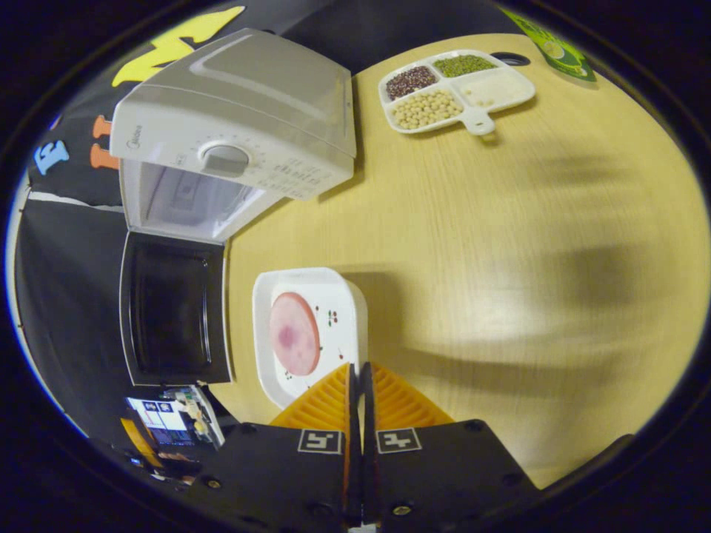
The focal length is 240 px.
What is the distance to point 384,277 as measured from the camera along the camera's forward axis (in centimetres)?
23.5

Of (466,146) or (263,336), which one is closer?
(466,146)

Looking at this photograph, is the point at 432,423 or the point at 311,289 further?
the point at 311,289

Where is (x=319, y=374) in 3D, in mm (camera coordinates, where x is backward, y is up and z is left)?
(-186, -108, 31)

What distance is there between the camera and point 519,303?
0.493 feet

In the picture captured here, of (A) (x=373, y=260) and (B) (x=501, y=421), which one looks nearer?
(B) (x=501, y=421)

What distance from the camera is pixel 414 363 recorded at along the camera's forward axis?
200 mm

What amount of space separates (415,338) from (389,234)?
11.9 cm

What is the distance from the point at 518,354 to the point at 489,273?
7.9 centimetres

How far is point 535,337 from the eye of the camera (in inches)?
5.35

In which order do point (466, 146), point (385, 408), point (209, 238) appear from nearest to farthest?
point (385, 408) < point (466, 146) < point (209, 238)

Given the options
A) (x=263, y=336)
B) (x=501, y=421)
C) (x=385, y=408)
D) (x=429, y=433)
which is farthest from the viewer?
(x=263, y=336)

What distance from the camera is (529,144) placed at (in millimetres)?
145

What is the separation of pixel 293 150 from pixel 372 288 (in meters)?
0.174

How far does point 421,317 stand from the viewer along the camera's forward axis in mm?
204

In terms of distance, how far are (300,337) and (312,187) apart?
7.43 inches

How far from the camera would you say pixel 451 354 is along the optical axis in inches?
7.07

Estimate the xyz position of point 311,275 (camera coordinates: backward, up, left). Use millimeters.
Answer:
(-188, -8, 35)

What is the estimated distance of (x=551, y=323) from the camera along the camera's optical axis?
0.425ft

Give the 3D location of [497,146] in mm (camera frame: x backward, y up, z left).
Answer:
(-167, 130, -134)

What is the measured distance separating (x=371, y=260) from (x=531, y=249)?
15.7 centimetres

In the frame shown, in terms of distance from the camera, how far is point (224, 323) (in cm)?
47.9

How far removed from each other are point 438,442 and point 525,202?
196mm
